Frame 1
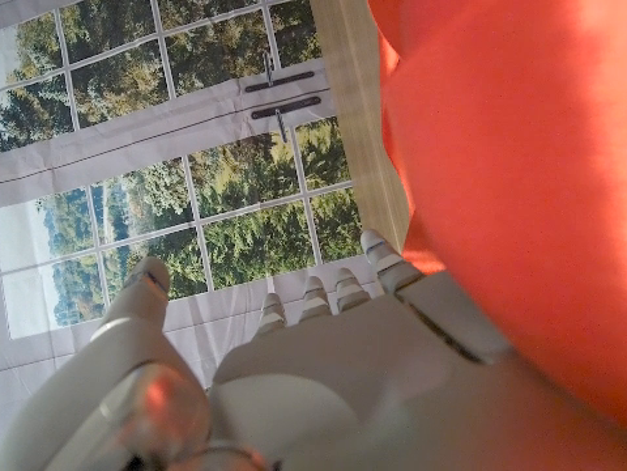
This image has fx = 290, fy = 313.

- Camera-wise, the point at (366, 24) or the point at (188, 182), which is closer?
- Should be the point at (366, 24).
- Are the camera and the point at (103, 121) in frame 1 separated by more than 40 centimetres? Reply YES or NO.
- YES
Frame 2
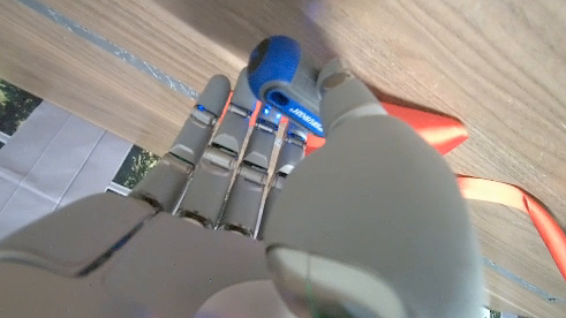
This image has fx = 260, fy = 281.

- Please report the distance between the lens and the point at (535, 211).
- 25.2 centimetres from the camera.
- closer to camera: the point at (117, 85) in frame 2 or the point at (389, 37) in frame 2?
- The nearer one is the point at (389, 37) in frame 2.
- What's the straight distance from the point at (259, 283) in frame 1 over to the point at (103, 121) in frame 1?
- The distance is about 40.9 centimetres.
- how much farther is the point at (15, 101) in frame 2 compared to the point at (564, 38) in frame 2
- Depth difference is 26.6 centimetres.
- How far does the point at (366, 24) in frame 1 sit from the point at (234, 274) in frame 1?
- roughly 37.6 centimetres
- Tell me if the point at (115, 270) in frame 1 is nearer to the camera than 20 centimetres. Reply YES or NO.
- NO
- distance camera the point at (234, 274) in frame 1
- I'd say 50.3 centimetres.
